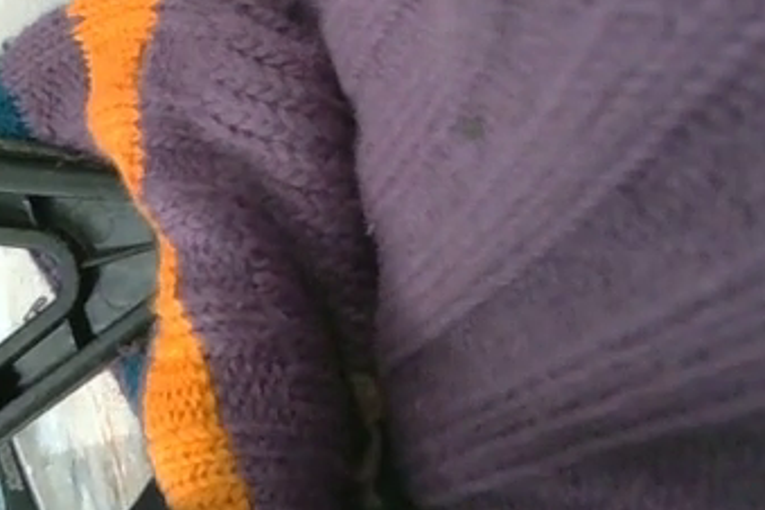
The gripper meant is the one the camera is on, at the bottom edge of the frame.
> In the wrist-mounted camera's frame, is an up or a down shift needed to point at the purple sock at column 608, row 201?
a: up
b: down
a
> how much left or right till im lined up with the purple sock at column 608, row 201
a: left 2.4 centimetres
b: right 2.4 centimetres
b
